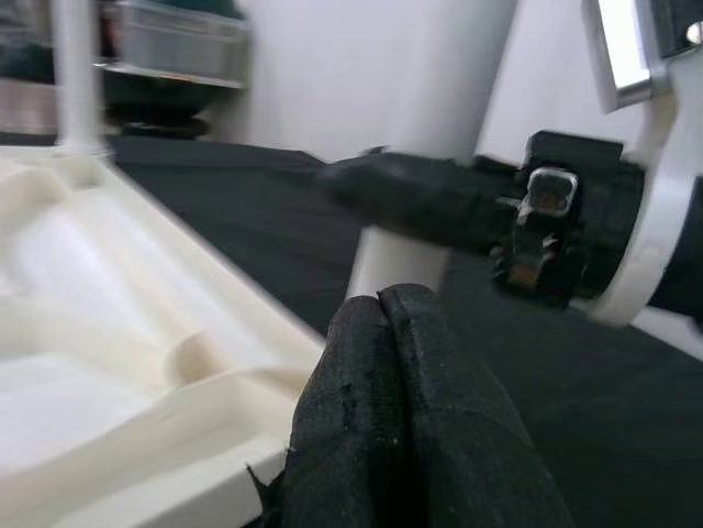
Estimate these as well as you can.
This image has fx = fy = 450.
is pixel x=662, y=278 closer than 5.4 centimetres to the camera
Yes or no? no
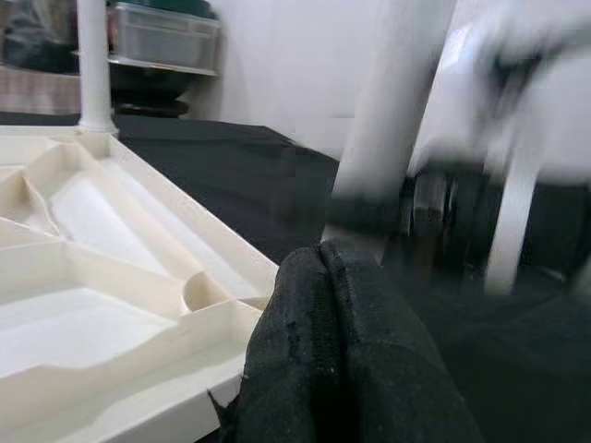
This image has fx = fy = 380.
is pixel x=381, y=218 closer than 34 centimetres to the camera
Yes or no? yes
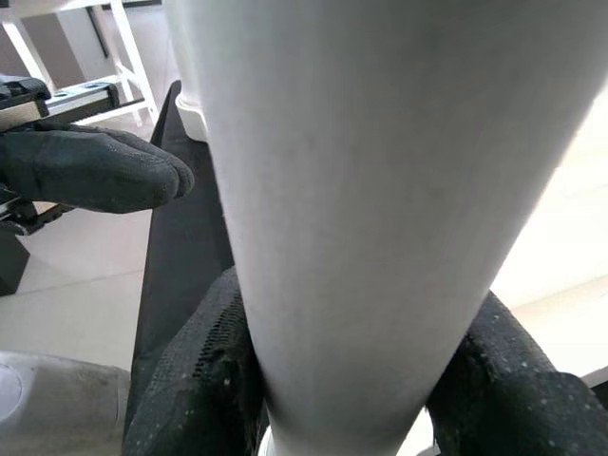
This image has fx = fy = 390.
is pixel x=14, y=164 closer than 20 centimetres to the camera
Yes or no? yes
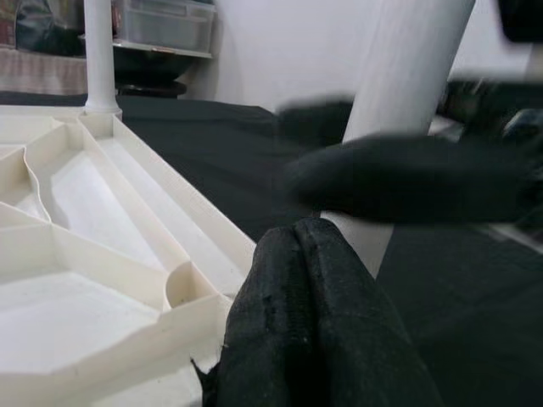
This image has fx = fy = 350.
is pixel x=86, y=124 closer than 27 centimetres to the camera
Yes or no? no
